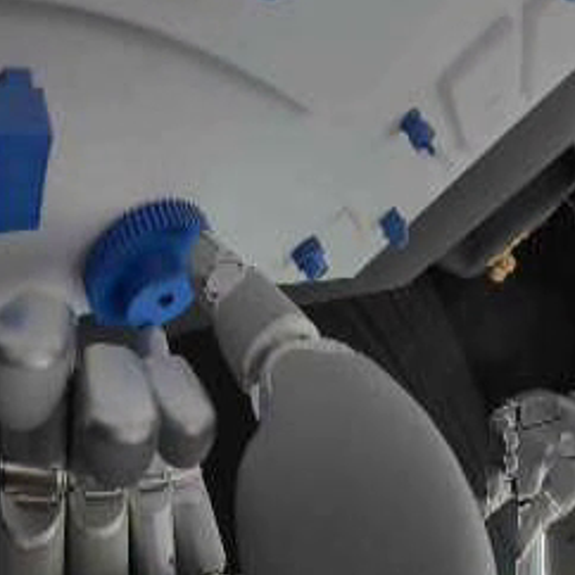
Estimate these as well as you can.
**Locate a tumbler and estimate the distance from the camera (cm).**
I don't see the tumbler anywhere in the frame.

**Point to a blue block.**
(x=15, y=148)

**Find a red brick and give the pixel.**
There isn't a red brick in this view.

